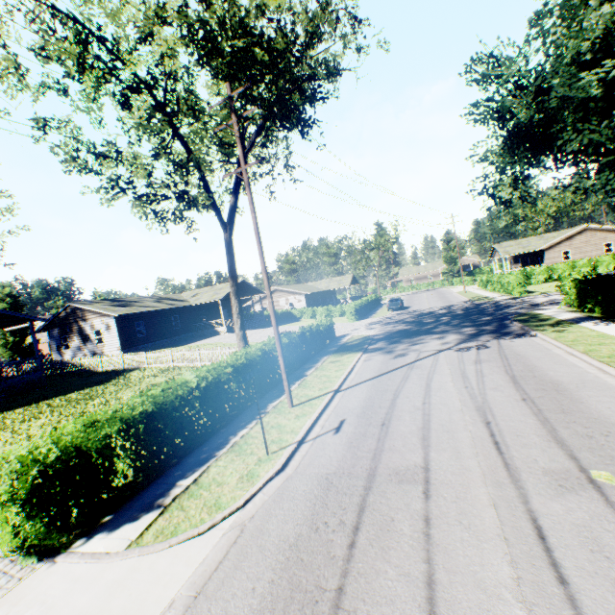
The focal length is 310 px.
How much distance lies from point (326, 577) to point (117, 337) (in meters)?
31.3

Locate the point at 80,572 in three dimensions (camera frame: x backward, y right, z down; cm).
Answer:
(-540, -399, 465)

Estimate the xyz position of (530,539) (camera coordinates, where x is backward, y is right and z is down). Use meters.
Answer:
(-4.43, 3.22, 3.34)

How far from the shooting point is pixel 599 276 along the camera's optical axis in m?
16.8

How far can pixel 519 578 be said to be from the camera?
3932mm

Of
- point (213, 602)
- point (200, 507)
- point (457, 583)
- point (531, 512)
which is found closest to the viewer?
point (457, 583)

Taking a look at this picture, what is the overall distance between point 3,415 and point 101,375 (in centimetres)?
688

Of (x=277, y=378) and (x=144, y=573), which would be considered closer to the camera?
(x=144, y=573)

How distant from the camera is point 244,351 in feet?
48.4

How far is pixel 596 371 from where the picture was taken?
9797mm

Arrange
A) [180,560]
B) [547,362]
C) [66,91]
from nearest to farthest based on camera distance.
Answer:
[180,560] → [547,362] → [66,91]

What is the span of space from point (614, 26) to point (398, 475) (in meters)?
11.3

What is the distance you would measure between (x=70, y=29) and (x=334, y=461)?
2010 cm

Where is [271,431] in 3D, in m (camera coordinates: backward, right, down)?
(-9.60, -1.13, 3.89)

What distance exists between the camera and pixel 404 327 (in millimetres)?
25500

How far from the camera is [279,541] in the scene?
5.27 meters

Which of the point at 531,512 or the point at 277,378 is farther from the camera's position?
the point at 277,378

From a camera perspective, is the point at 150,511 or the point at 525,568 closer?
the point at 525,568

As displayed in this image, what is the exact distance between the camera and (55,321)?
1278 inches

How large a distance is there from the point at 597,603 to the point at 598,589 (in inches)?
8.1

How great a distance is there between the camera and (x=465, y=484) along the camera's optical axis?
5.80 m

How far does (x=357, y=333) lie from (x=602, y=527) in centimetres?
2196

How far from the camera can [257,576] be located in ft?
15.4
